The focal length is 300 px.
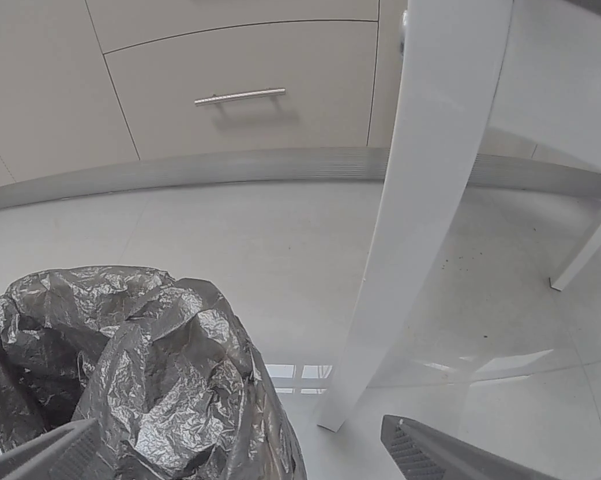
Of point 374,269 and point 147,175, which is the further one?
point 147,175

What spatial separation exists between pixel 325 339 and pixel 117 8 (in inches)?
23.76

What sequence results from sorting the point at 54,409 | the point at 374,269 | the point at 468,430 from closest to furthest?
the point at 374,269 → the point at 54,409 → the point at 468,430

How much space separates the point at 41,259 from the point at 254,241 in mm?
482

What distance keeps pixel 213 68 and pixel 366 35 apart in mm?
251

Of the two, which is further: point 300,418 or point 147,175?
point 147,175

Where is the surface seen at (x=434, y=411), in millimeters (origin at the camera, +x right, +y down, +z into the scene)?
(178, 209, 336)

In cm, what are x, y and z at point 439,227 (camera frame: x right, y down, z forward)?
(5.0, -0.5, 10.6)

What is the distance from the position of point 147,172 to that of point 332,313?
1.732 feet

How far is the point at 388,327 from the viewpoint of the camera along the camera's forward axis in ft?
0.502

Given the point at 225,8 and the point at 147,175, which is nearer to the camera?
the point at 225,8

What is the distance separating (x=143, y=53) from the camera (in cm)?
41.4

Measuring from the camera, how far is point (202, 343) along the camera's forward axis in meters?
0.130

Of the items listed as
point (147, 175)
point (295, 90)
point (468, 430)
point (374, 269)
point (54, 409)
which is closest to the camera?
point (374, 269)

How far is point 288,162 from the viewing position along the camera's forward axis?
65.3cm

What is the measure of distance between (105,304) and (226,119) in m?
0.452

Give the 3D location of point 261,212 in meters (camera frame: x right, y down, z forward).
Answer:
(-0.077, -0.057, 0.606)

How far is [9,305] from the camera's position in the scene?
0.134 meters

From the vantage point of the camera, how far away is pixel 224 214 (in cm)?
60.0

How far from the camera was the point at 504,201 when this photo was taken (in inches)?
26.13

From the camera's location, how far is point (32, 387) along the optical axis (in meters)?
0.141

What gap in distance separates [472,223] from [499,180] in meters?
0.198

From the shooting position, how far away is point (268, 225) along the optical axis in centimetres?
57.9
